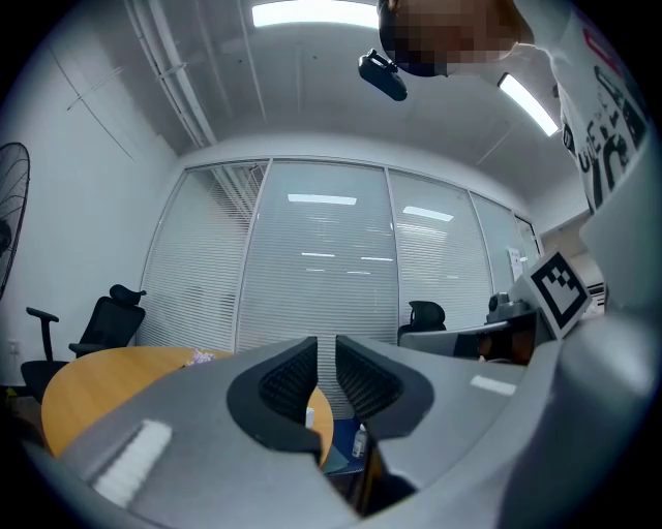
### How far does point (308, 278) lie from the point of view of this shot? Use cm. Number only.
105.1

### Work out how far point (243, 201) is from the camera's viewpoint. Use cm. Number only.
119.1

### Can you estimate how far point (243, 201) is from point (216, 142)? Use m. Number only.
1.180

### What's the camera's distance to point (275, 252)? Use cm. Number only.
108.4

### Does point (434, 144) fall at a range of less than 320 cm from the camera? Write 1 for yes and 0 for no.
1

